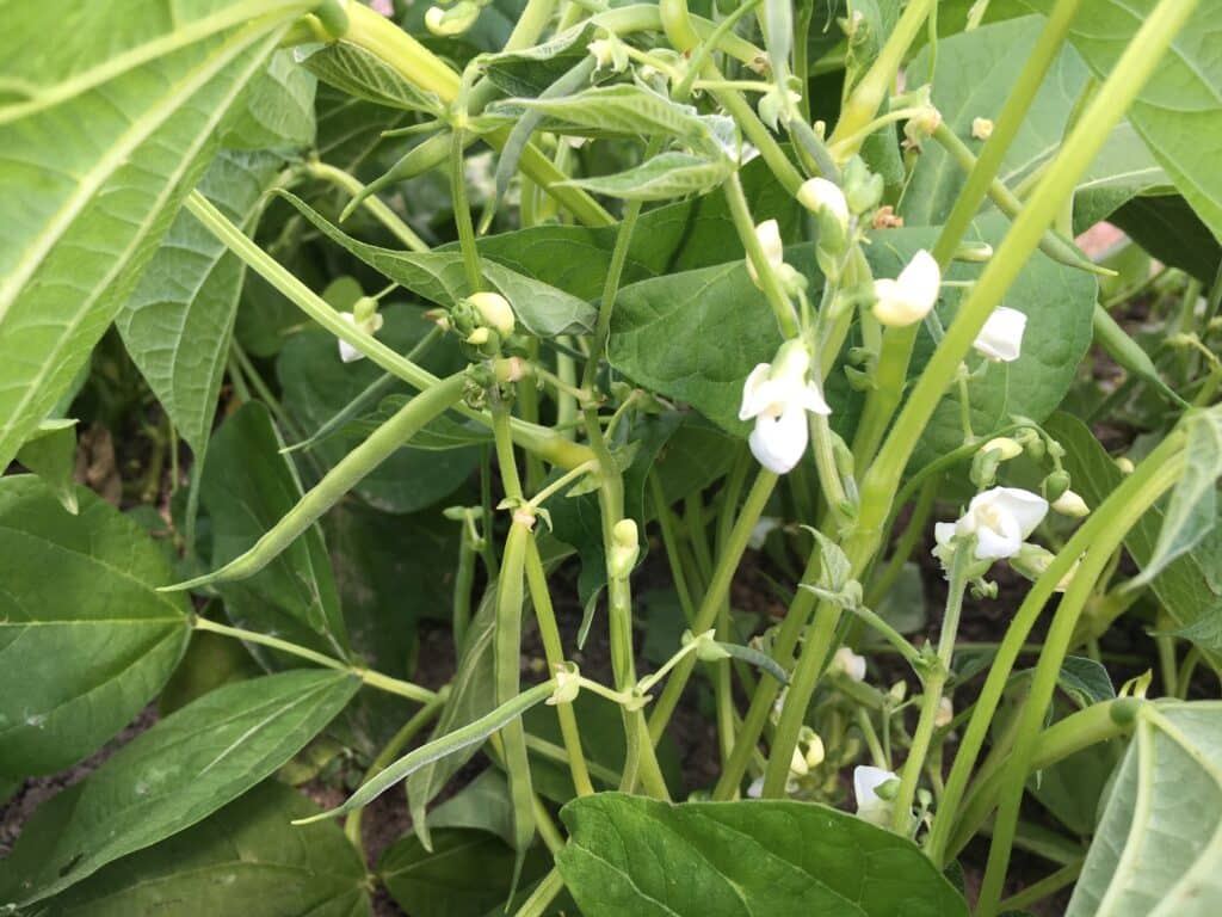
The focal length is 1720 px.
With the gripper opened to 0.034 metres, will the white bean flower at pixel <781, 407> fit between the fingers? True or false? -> true
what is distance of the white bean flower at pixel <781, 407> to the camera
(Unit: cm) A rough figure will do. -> 32 centimetres
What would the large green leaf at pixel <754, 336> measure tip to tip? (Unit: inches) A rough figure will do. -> 5 inches
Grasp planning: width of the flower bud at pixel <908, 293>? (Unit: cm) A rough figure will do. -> 1 centimetre
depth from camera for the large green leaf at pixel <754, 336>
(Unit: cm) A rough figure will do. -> 42 centimetres
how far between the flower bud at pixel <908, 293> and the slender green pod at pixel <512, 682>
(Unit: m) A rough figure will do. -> 0.14 metres
